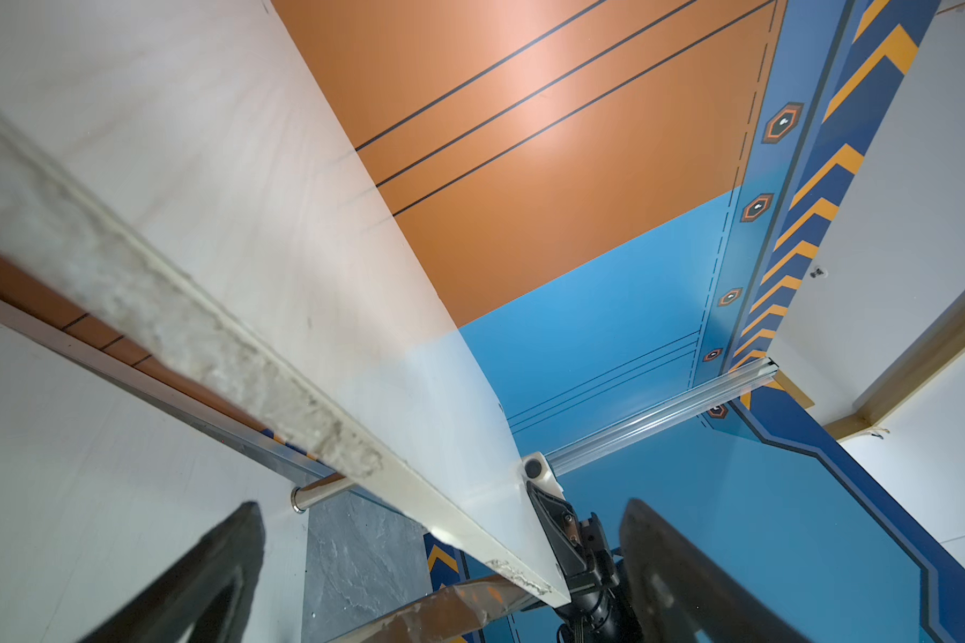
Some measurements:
Q: Determine the left-right offset of the metal post near <312, 494> from the fingertips. Measure in mm.
A: 158 mm to the left.
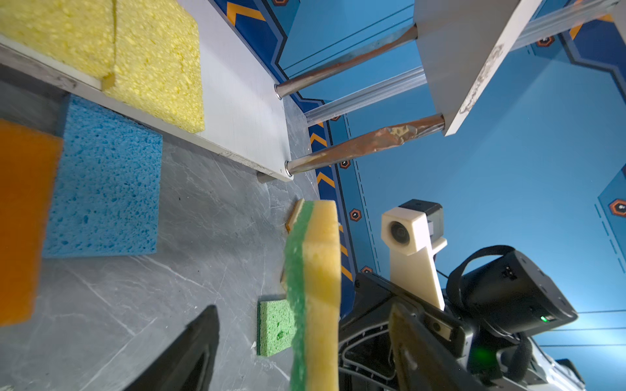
Q: Determine the left-right offset of the metal post near <388, 137> from the fingertips. Measure in mm.
A: 142 mm to the right.
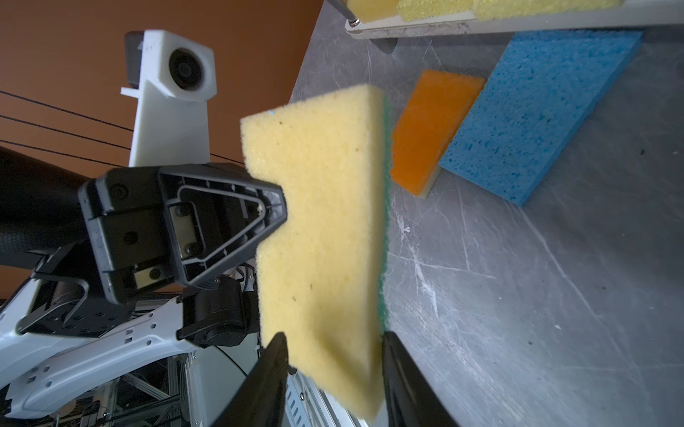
Q: Determine the left-right offset of the orange sponge near <445, 94> from the fingertips. Measure in mm.
A: 113 mm to the right.
